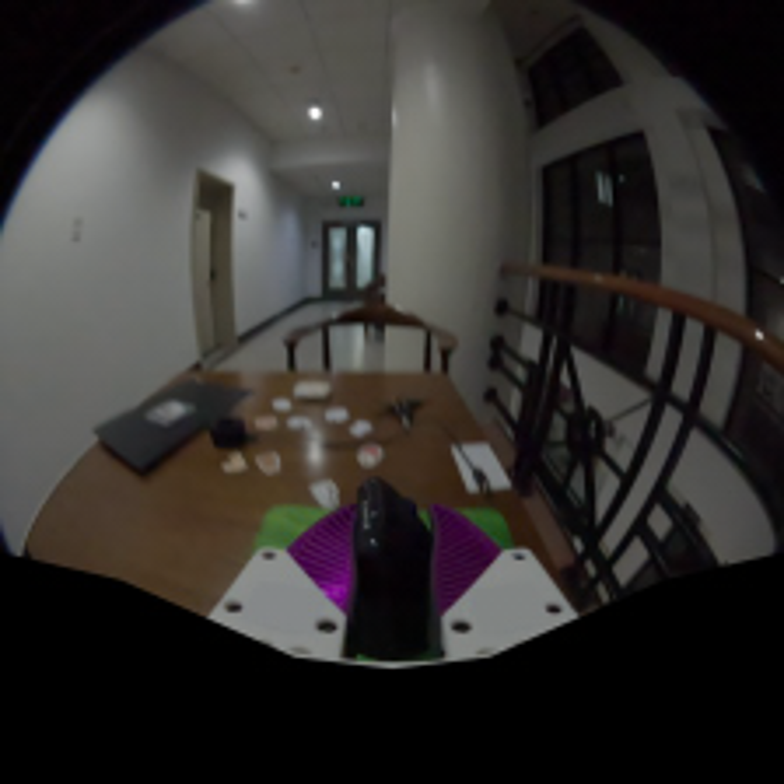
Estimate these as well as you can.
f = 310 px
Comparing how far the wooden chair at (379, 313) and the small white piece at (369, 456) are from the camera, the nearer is the small white piece.
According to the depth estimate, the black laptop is 38 centimeters from the camera.
